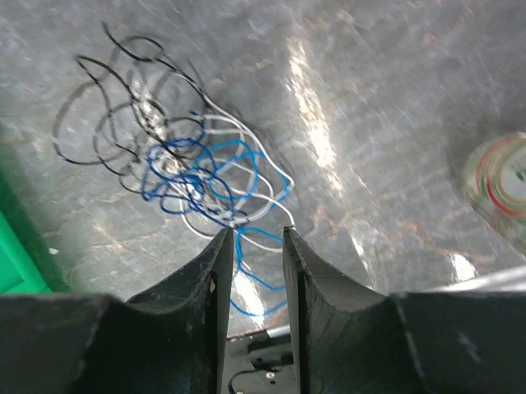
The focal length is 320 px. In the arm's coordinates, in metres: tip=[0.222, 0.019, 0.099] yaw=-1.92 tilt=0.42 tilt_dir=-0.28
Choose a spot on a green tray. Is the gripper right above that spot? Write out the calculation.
Green tray: pixel (20, 277)
Spot straight below the gripper: (261, 166)
Offset right in the image ~ -0.175 m
Offset up in the image ~ -0.072 m
Image right, in the arm's axes = (cos(yaw), sin(yaw)) = (cos(-1.92), sin(-1.92)) = (-0.342, -0.940)
Image up, in the arm's axes = (-sin(yaw), cos(yaw)) = (0.940, -0.342)
Move = offset right * image right + offset up * image up = -0.175 * (-0.342, -0.940) + (-0.072) * (0.940, -0.342) = (-0.008, 0.189) m
Goal = tip + move = (0.222, 0.019) + (-0.008, 0.189) = (0.214, 0.208) m
Length of the move = sqrt((-0.008)**2 + 0.189**2) = 0.189 m
Lined up (within 0.02 m)? 0.189 >= 0.02, so no
